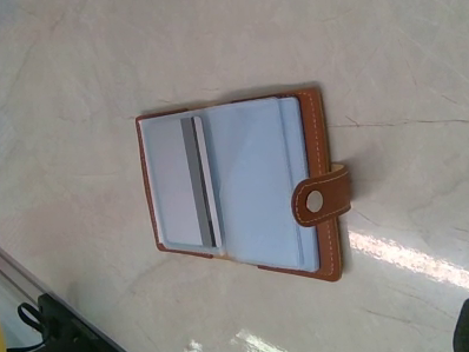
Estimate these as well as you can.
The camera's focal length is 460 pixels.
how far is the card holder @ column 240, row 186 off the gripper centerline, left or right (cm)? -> Right 0.8 centimetres
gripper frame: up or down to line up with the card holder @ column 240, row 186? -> Down
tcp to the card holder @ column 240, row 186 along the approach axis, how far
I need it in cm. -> 17.1 centimetres
